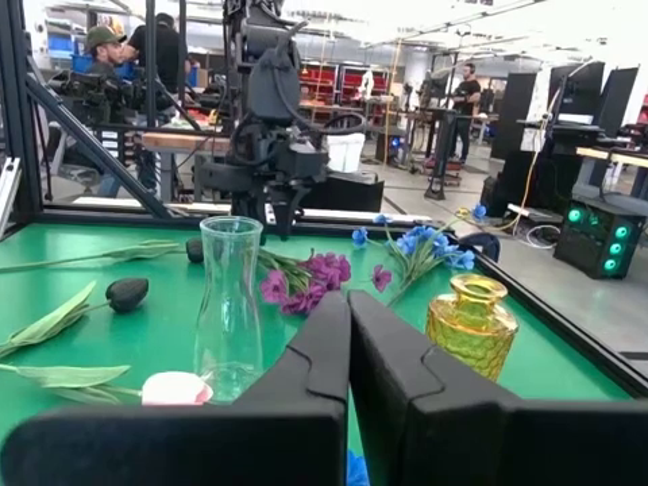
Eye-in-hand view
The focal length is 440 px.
Q: Seen from the camera, to align the gripper with the black bud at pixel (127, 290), should I move the gripper right or left?
A: left
Q: Which way should the wrist shift in the image, right or left, to go from hovering above the yellow vase to hovering above the black bud?
A: left
Q: Taking rightward in the camera view as positive, is the sideways position of the yellow vase minus that of the gripper negative or positive?
A: positive
